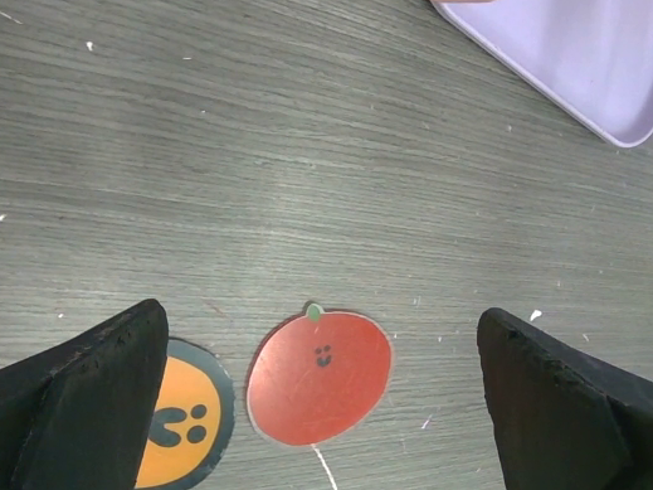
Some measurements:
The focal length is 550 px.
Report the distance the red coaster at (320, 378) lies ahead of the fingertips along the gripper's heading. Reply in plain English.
About 5.4cm.
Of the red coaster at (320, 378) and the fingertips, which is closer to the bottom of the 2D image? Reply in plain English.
The red coaster at (320, 378) is nearer the bottom of the 2D image than the fingertips.
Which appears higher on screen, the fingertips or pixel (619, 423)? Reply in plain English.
In the image, the fingertips appear higher than pixel (619, 423).
